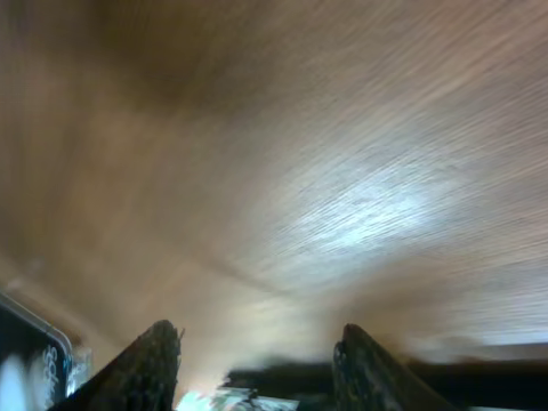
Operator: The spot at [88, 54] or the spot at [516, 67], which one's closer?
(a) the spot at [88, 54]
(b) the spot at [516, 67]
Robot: (b)
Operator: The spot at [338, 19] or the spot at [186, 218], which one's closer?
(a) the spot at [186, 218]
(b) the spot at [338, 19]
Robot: (b)
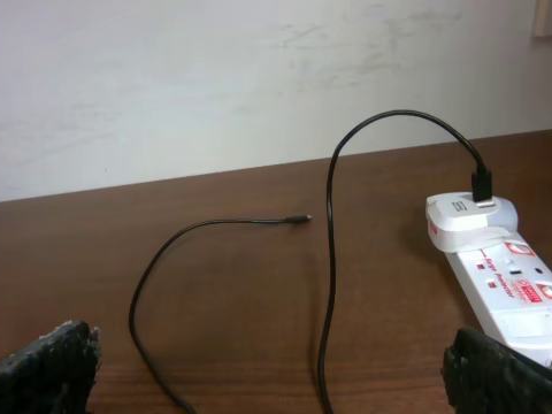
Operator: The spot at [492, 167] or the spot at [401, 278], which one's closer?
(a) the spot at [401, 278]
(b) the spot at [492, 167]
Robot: (a)
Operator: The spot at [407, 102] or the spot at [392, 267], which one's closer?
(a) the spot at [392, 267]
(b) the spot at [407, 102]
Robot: (a)
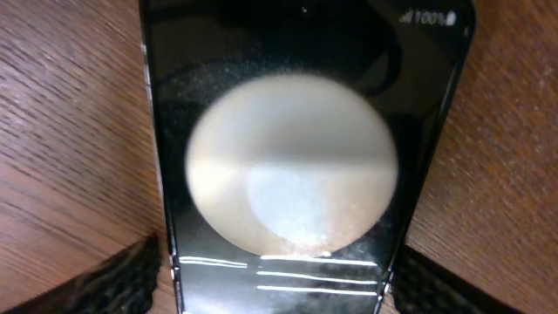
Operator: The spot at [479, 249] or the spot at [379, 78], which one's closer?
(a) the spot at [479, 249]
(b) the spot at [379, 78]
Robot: (b)
